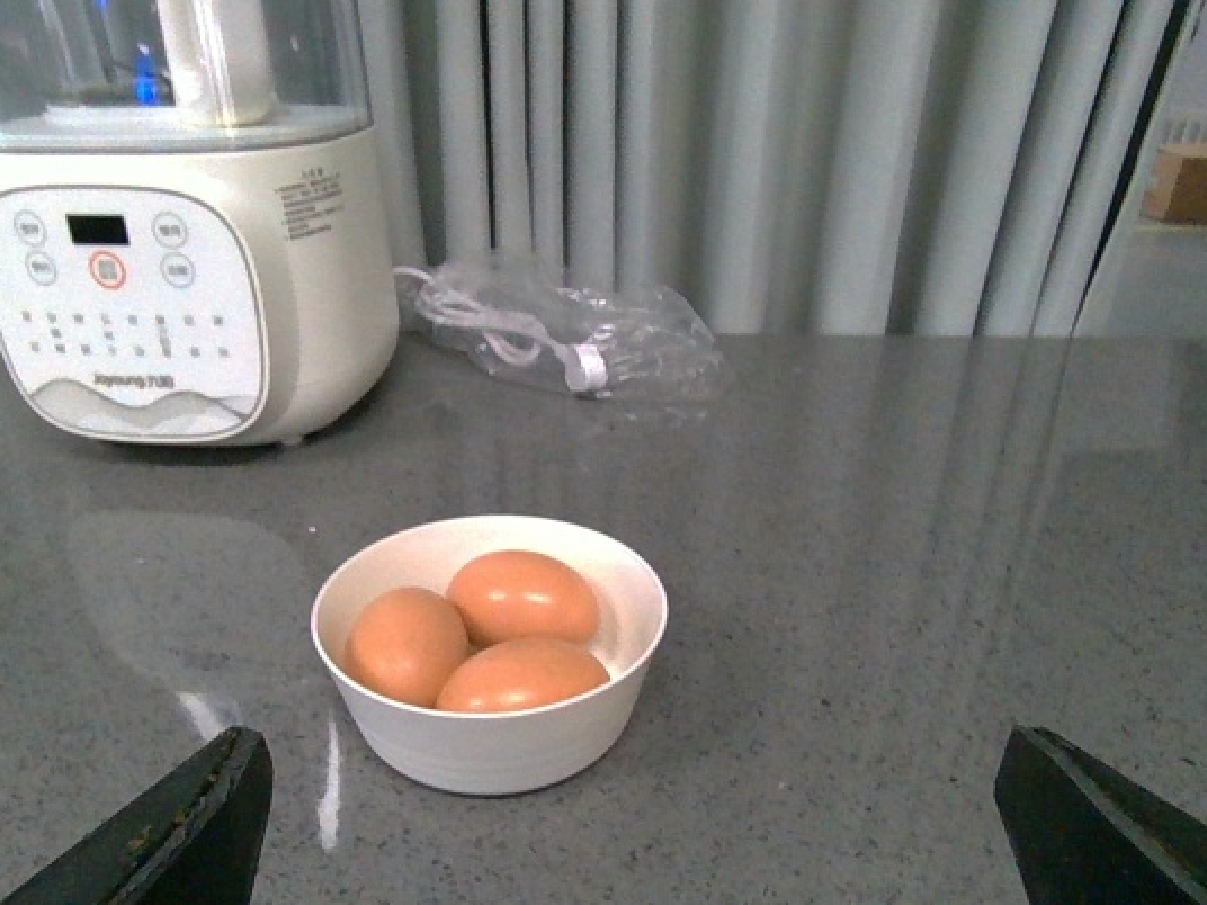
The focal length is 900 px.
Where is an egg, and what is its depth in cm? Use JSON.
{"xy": [525, 674], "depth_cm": 27.8}
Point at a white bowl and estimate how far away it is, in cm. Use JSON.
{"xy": [534, 748], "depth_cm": 27.1}
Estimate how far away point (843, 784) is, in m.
0.294
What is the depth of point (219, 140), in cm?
42.9
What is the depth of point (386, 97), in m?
0.638
